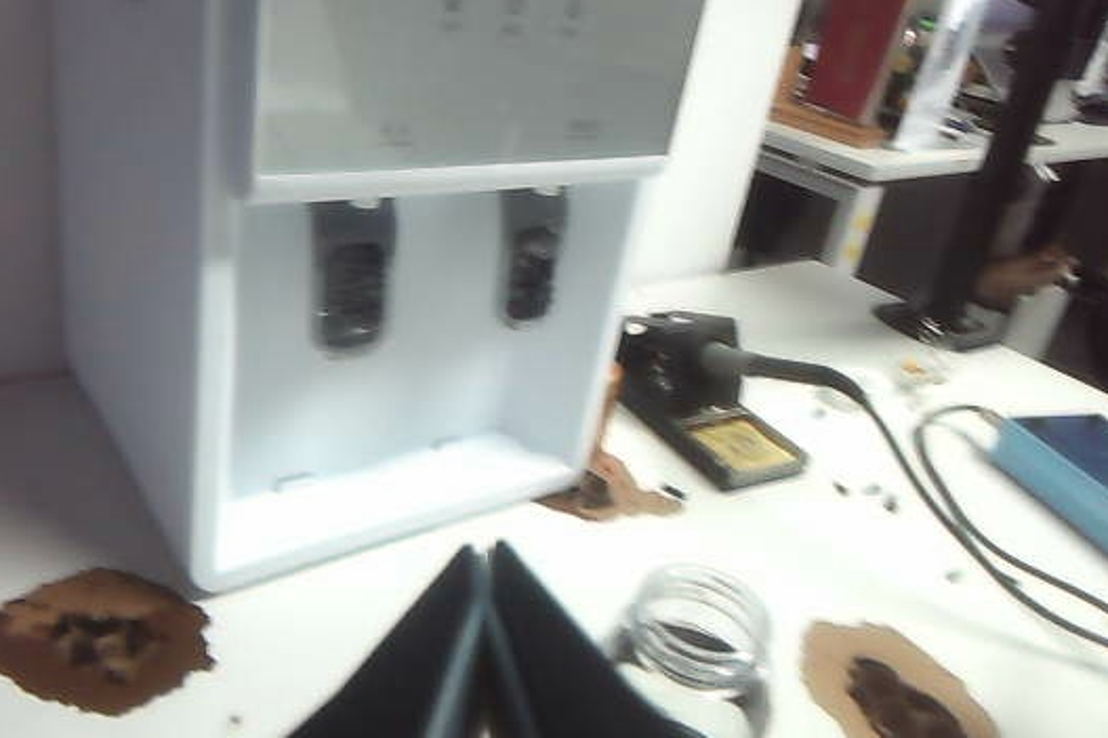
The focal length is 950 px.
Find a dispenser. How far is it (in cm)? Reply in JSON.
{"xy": [423, 22], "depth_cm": 36.3}
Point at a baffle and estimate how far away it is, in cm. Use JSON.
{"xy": [352, 272], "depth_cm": 41.3}
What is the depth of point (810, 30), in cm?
160.1
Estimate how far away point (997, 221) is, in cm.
81.3
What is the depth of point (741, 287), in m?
0.91
